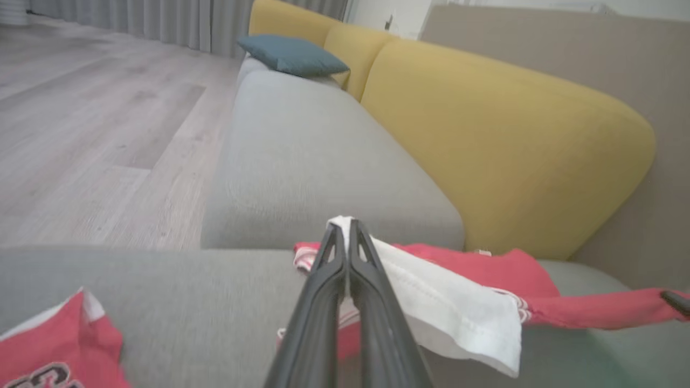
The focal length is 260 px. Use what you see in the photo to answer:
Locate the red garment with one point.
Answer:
(485,271)

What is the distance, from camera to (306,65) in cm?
136.9

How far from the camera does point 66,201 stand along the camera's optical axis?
2.407 ft

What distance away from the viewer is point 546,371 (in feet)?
0.90

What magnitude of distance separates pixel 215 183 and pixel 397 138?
2.393 feet

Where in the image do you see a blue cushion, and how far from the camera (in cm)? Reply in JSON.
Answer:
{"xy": [291, 53], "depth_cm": 135.3}

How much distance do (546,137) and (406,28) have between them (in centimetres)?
154.5

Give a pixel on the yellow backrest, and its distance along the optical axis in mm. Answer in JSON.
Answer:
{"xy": [501, 140], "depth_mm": 611}

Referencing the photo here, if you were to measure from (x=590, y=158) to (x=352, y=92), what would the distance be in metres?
1.27

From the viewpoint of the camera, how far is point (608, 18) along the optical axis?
674 mm

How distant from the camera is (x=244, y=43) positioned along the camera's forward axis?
141.6 centimetres

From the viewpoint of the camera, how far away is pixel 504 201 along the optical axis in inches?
23.28

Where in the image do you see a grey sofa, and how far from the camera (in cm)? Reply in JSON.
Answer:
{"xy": [301, 146], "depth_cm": 61.5}

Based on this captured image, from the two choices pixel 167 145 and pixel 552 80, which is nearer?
pixel 552 80

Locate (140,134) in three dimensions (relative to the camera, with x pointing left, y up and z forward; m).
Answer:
(0.902, 0.315, 1.132)

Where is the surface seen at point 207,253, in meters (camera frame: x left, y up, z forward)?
(0.163, -0.057, 0.310)

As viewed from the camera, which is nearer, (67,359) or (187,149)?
(67,359)

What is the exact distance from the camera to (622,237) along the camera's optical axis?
62.0 cm

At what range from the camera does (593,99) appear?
1.626ft

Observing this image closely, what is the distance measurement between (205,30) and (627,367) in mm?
3740

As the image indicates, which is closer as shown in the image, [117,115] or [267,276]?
[267,276]
